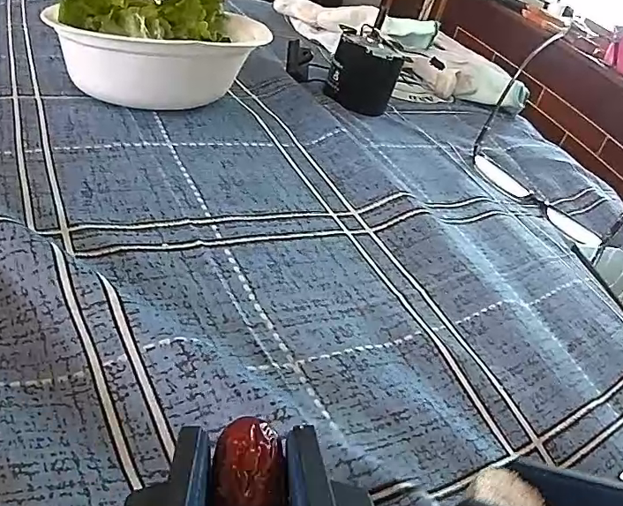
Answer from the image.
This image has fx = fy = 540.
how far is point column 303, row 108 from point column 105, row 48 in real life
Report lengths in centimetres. 15.5
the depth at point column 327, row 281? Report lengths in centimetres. 25.4
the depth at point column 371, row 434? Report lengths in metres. 0.192
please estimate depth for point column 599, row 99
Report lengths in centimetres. 100.9
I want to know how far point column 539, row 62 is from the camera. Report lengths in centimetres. 113.0
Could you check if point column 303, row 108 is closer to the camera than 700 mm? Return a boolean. True
